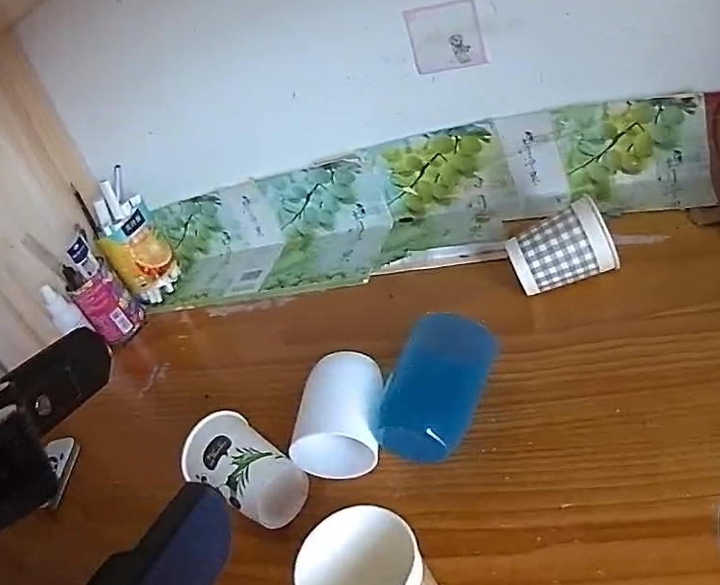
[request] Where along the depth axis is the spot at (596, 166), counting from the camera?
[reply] 568 mm.
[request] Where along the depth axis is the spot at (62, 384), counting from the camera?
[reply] 142 mm.
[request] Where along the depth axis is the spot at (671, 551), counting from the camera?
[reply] 288 mm.
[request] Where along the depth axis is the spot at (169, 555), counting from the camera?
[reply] 94 mm.
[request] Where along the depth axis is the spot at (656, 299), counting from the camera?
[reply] 441 mm.
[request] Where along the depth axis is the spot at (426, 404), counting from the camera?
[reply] 397 mm.
